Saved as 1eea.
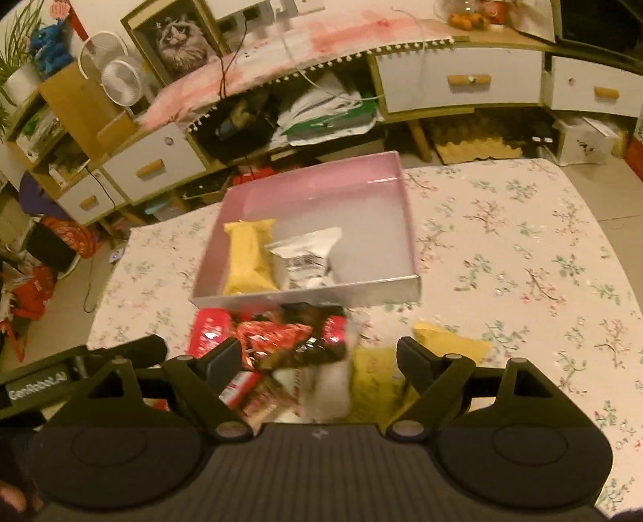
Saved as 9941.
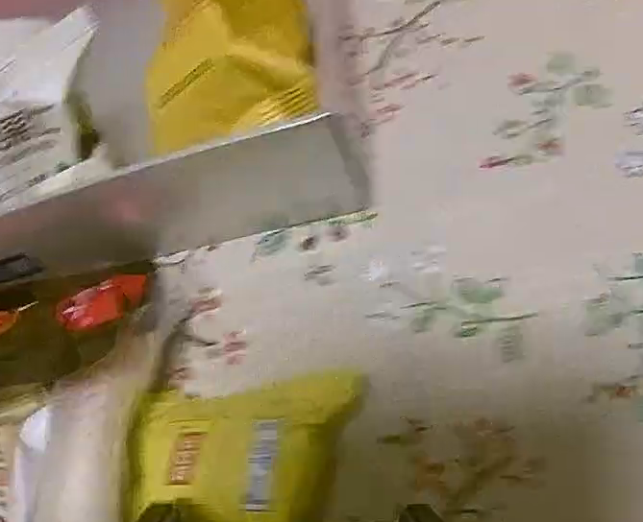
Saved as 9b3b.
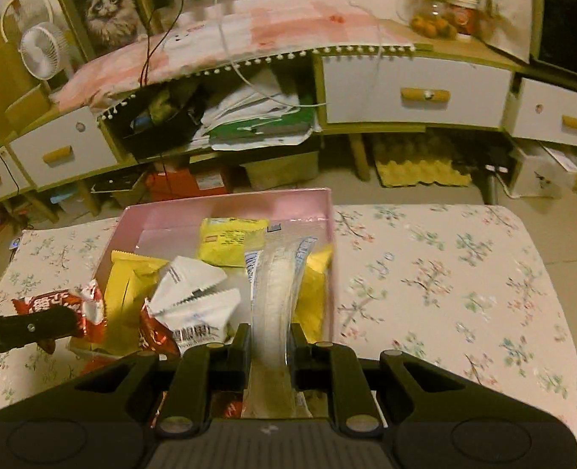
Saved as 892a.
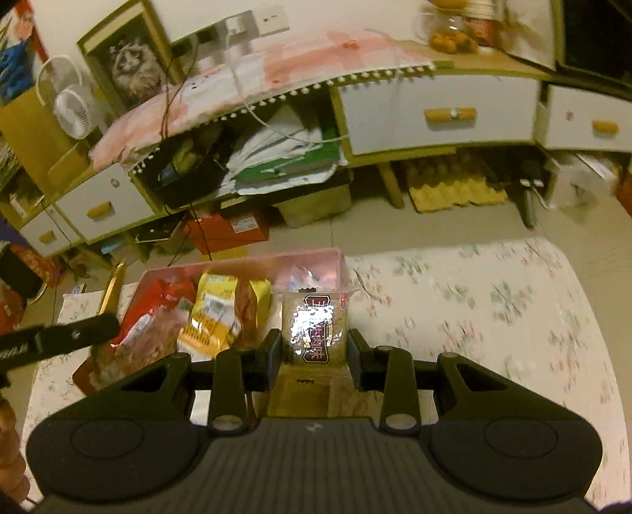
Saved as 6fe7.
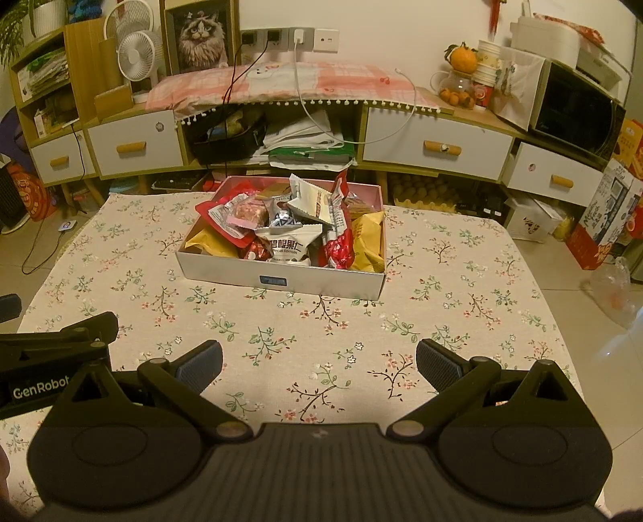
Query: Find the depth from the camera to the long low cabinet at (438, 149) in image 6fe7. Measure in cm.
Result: 78.7
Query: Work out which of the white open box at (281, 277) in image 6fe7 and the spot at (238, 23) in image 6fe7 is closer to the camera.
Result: white open box at (281, 277) in image 6fe7
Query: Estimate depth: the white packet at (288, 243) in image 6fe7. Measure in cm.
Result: 33.7
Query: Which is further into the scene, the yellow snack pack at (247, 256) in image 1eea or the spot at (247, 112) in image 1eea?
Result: spot at (247, 112) in image 1eea
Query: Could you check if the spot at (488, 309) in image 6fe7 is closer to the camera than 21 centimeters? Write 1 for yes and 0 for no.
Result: 0
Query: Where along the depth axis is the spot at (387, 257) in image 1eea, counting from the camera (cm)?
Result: 32.5
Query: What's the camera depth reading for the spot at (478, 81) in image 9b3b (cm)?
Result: 58.4
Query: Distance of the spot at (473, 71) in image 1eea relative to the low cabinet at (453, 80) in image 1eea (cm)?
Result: 6.3
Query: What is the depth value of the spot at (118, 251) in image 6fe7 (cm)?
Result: 39.8
